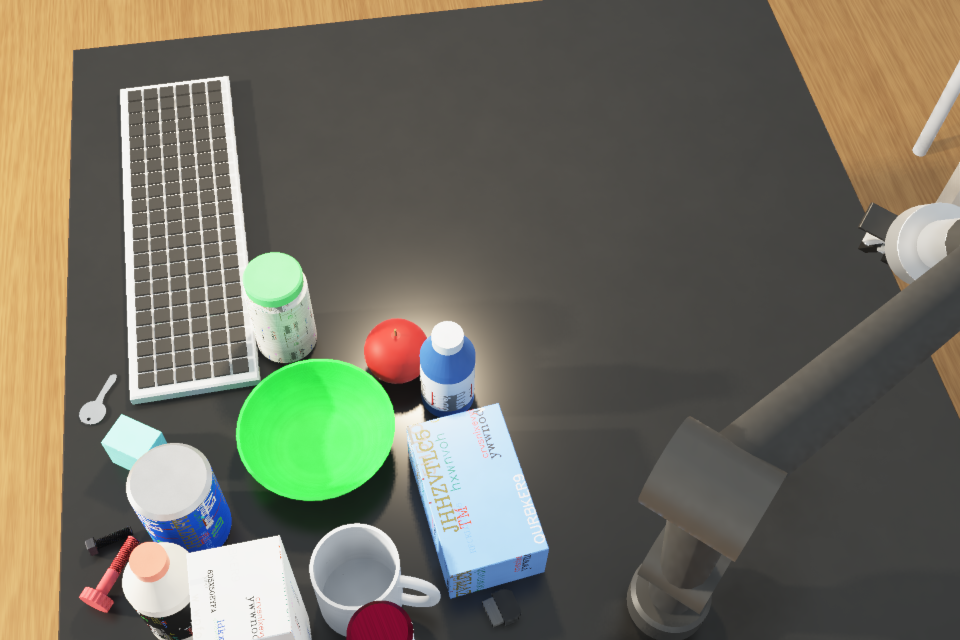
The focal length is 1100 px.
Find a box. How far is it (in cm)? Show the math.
Pixel: (476, 500)
Edges: (453, 414), (502, 583)
Span in the image = sqrt((502 - 453)^2 + (583 - 414)^2) = 176 px
Actual span: about 16.3 cm
Distance = focal length * actual span / span in the image = 1100 * 16.3 / 176 = 101.9 cm
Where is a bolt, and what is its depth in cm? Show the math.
Pixel: (109, 579)
Edges: (91, 606), (136, 539)
Span in the image = sqrt((136 - 91)^2 + (606 - 539)^2) = 81 px
Actual span: about 7.1 cm
Distance = focal length * actual span / span in the image = 1100 * 7.1 / 81 = 96.4 cm
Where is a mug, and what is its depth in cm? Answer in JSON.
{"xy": [361, 574], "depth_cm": 102.8}
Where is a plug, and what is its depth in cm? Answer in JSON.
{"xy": [502, 608], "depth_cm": 100.8}
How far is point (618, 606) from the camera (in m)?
1.021
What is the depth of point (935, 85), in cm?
237.6
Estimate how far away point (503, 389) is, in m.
1.141
